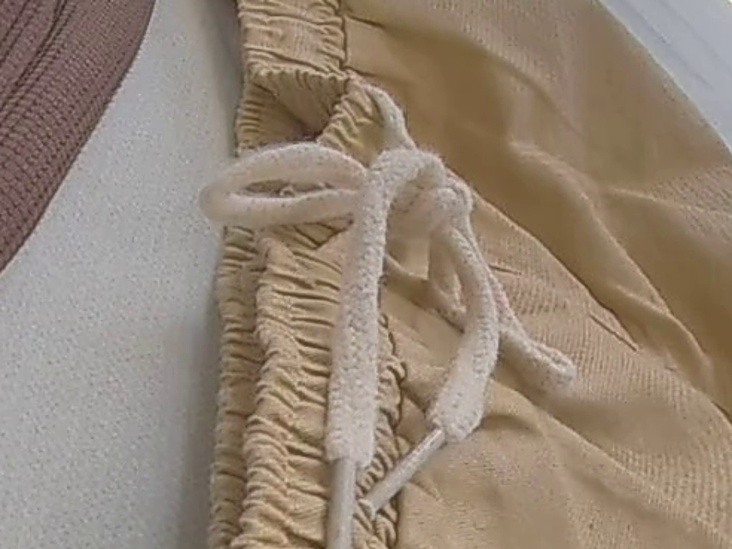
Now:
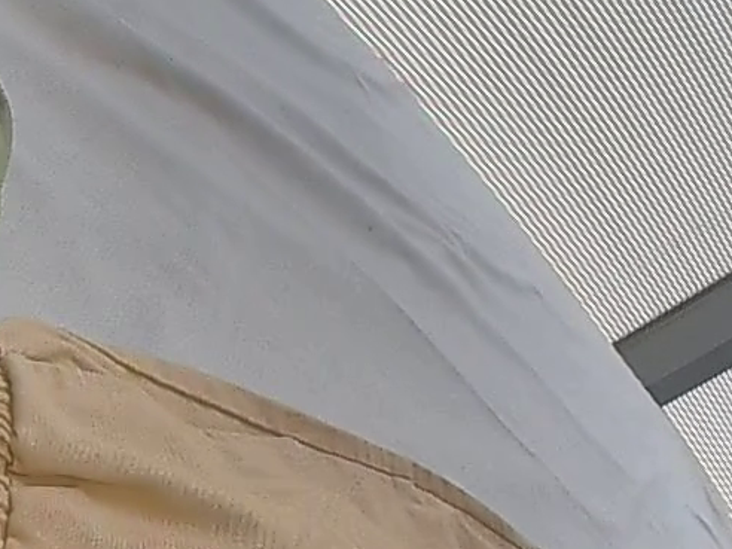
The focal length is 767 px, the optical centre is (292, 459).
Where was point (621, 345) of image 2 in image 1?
out of view
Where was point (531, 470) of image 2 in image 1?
[706, 101]
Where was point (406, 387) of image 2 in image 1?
hidden
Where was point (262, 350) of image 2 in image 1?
out of view
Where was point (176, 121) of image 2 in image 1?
out of view
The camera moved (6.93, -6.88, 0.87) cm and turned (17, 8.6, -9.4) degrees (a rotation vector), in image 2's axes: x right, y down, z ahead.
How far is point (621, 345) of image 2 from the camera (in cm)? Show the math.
In image 1: out of view, so can't triangulate
Estimated depth ≈ 143.4 cm
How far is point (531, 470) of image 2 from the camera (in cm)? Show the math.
In image 1: (706, 101)
Lens distortion: too large to triangulate
Estimated depth ≈ 60.1 cm
